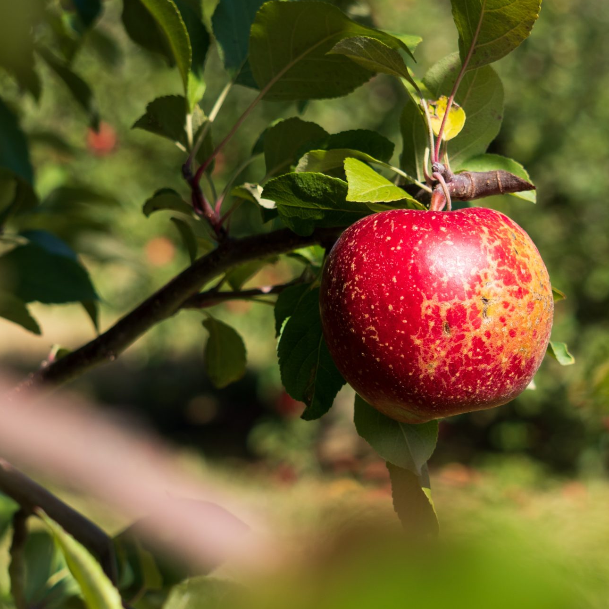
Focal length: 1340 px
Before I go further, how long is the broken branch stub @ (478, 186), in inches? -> I'd guess 1.4 inches.
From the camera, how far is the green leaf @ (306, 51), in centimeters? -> Approximately 48.4 centimeters.
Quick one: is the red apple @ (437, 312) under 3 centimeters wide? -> No.
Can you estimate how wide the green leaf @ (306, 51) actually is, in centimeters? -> 3.6 centimeters or so.
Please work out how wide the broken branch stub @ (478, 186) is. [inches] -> roughly 0.4 inches
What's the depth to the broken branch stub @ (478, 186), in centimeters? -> I'd estimate 44.7 centimeters.
